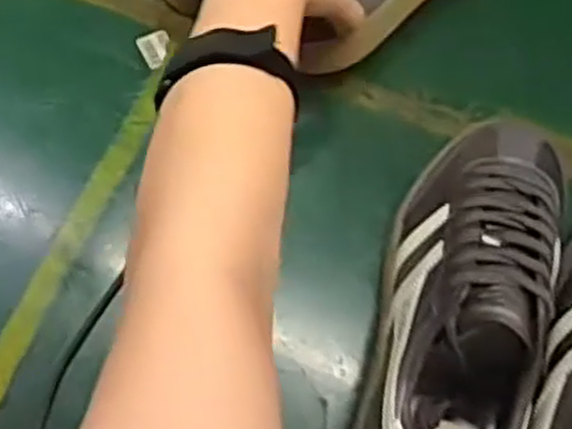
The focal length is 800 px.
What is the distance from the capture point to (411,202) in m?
0.545

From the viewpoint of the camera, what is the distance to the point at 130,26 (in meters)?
0.607

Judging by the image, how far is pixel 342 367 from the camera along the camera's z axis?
52.7cm

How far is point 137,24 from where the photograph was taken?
612 millimetres

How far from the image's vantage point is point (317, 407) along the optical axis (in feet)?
1.670

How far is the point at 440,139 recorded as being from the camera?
1.942 feet

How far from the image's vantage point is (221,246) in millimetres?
300

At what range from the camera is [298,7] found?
0.435m

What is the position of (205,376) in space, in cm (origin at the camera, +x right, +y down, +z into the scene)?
(-2.9, 5.5, 27.3)

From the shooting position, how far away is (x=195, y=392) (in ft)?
0.882
